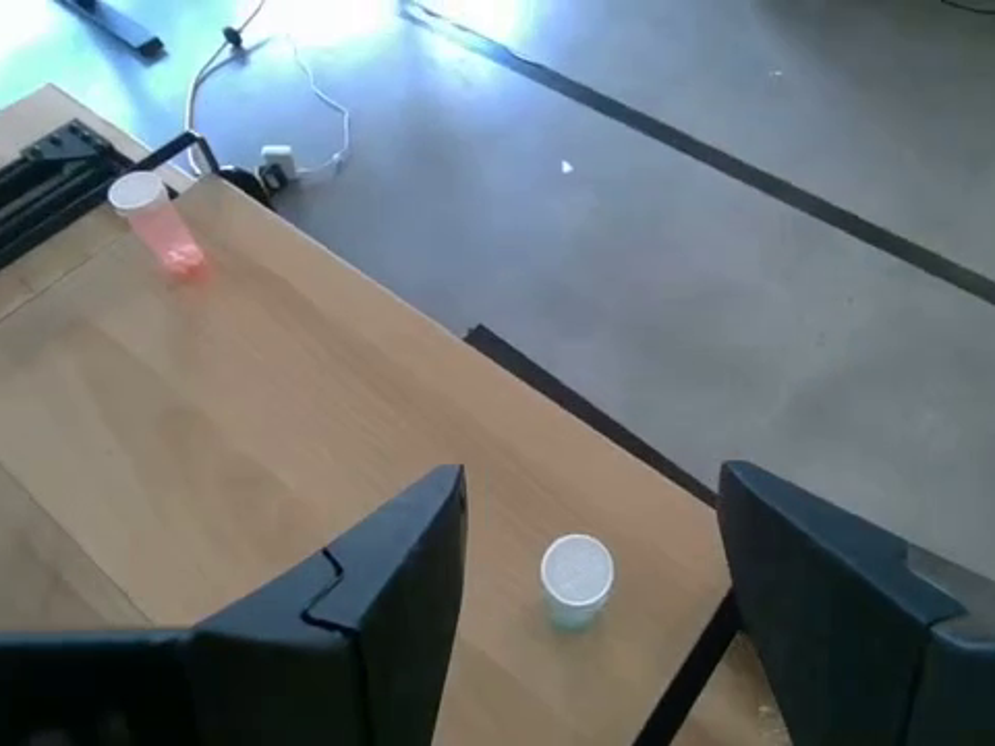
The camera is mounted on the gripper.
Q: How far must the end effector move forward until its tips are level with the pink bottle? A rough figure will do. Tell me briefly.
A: Looks like 10 inches.
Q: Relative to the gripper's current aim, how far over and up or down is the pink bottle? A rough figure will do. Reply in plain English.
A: Needs 9 inches left and 1 inch up to point at the pink bottle.
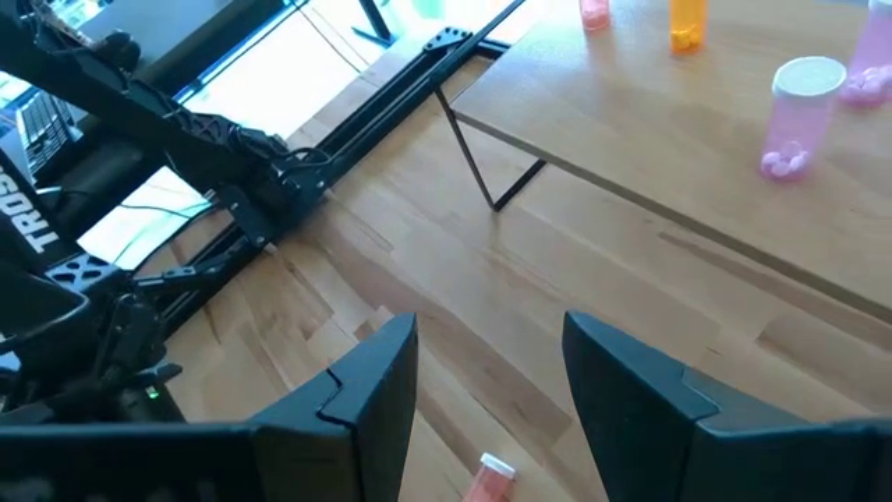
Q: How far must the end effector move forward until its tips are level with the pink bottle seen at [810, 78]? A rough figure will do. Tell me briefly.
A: Looks like 5 inches.
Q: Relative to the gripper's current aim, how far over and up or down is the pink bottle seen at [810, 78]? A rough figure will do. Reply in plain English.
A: Needs 6 inches right and 2 inches up to point at the pink bottle seen at [810, 78].
